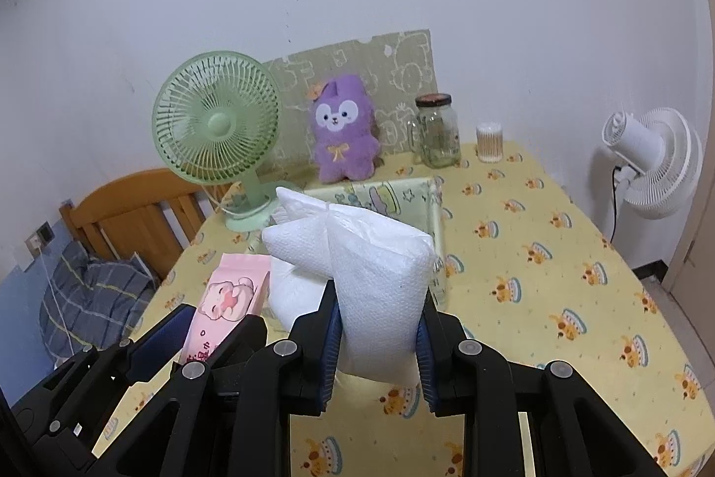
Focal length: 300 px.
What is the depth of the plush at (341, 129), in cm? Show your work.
Actual size ≈ 12.3 cm
Opposite edges: (313, 132), (371, 126)
Size in pixels = √((371 − 313)² + (132 − 126)²) = 58 px
Depth = focal length × actual size ÷ size in pixels = 300 × 12.3 ÷ 58 = 63.6 cm
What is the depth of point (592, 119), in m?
0.64
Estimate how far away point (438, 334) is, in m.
0.09
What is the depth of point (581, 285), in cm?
28.6
